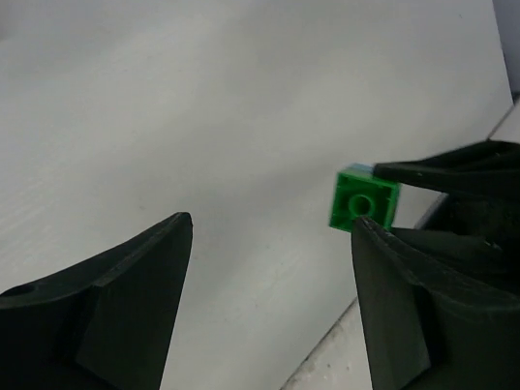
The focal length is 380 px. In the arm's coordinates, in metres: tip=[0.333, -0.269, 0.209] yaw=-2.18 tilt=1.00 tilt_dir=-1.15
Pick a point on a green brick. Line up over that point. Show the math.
Green brick: pixel (360, 195)
Where the gripper would land: (129, 186)
Error right in the picture ≈ 0.068 m
Error up in the picture ≈ 0.005 m, ignoring height (the point only appears below the landing spot because of the viewpoint)
Picture right, in the arm's axes = (cos(yaw), sin(yaw)) = (cos(-2.18), sin(-2.18)) = (-0.572, -0.820)
Picture up, in the arm's axes = (-sin(yaw), cos(yaw)) = (0.820, -0.572)
Move = error right * picture right + error up * picture up = 0.068 * (-0.572, -0.820) + 0.005 * (0.820, -0.572) = (-0.035, -0.059) m
New position = tip + move = (0.333, -0.269) + (-0.035, -0.059) = (0.298, -0.328) m
Distance to move = sqrt((-0.035)^2 + (-0.059)^2) = 0.069 m
Lined up before the move (within 0.02 m)? 0.069 >= 0.02, so no
